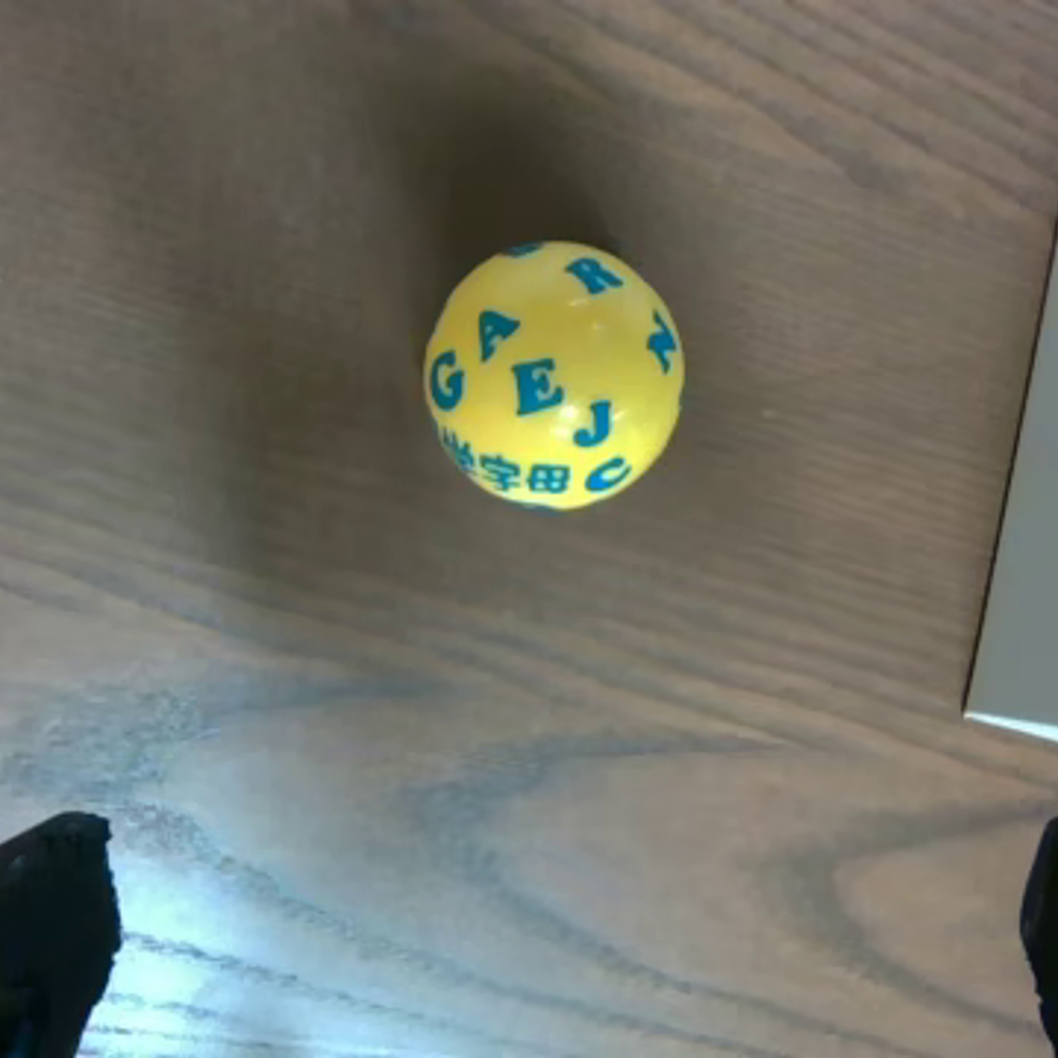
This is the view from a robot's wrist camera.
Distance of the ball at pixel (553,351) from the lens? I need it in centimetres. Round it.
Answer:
Close to 21 cm.
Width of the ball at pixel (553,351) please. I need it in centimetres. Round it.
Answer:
Best guess: 6 cm.
